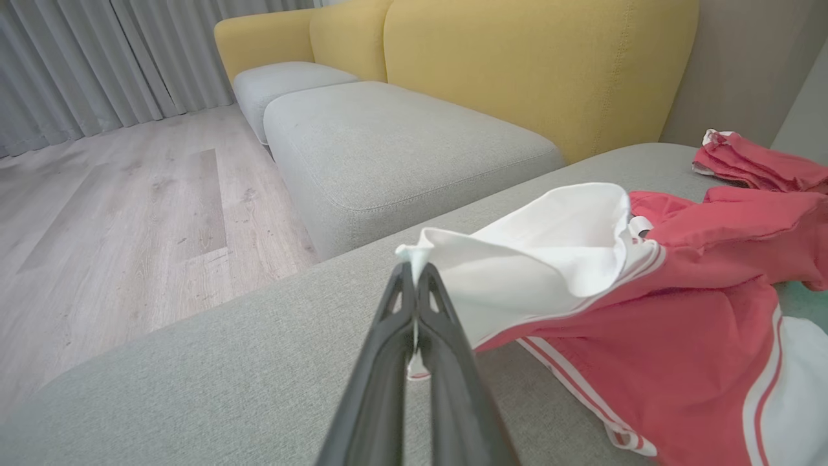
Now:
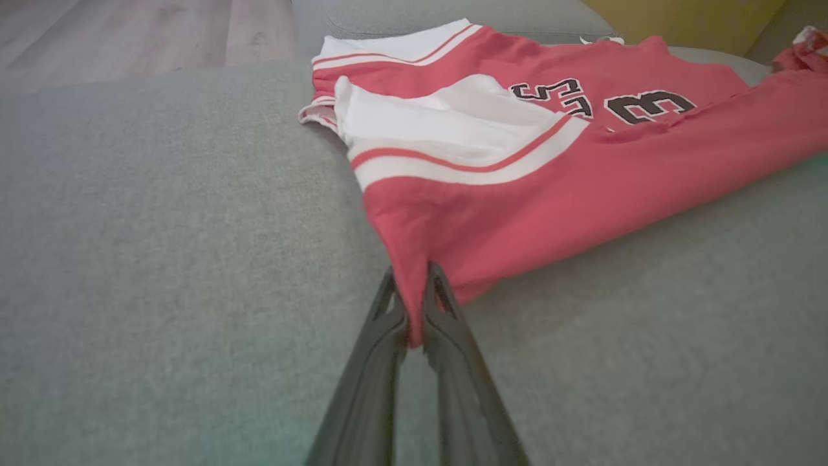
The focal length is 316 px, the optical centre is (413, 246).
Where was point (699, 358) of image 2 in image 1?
out of view
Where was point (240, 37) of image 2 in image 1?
[233, 197]
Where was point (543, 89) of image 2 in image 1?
hidden
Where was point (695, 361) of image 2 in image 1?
out of view
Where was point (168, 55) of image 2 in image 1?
[171, 228]
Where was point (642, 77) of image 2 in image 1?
hidden
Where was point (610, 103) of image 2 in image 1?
hidden
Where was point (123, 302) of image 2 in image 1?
out of view
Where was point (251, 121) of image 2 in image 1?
[341, 361]
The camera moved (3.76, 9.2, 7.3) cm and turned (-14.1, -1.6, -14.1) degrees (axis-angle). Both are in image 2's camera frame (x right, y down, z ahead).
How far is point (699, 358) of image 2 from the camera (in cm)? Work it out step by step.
Same point in image 1: out of view, so can't triangulate
Depth ≈ 12.7 cm
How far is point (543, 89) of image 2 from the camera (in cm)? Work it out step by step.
Same point in image 1: hidden, so can't triangulate
Depth ≈ 23.0 cm
